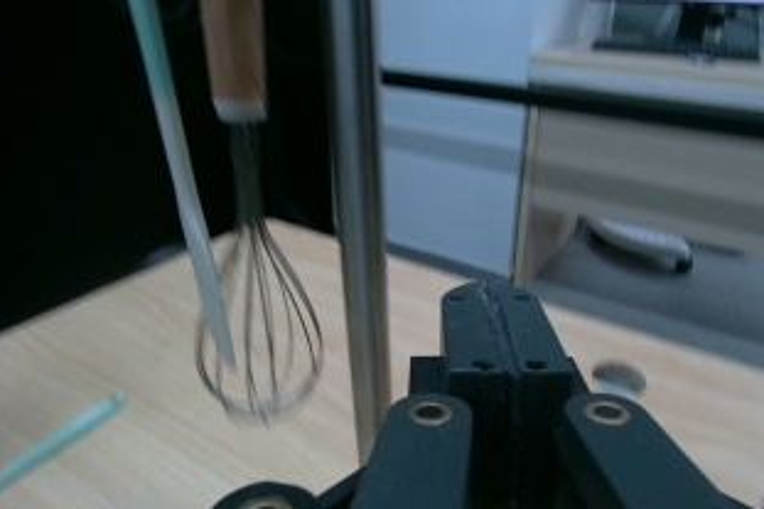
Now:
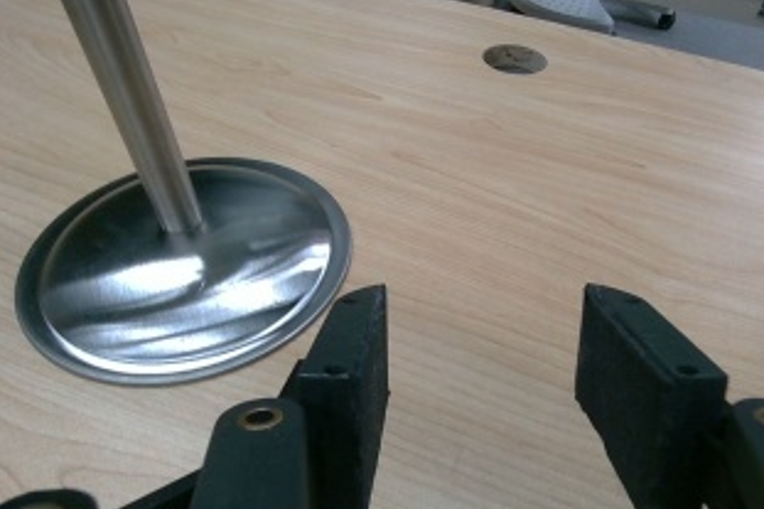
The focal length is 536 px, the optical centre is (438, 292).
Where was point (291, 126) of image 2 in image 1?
hidden
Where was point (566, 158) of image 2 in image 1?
hidden
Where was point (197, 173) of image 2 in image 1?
hidden
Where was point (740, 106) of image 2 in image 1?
out of view
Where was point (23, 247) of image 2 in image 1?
out of view
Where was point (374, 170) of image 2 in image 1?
hidden
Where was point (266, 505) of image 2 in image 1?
on the gripper
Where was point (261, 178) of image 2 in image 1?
hidden
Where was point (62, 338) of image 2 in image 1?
out of view
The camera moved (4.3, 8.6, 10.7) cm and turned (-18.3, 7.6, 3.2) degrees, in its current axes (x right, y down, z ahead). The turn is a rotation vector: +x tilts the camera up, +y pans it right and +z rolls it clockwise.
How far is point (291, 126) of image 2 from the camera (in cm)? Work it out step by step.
In image 1: hidden, so can't triangulate
Depth ≈ 32.6 cm
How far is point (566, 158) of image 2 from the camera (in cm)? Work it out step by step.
In image 1: hidden, so can't triangulate
Depth ≈ 32.0 cm
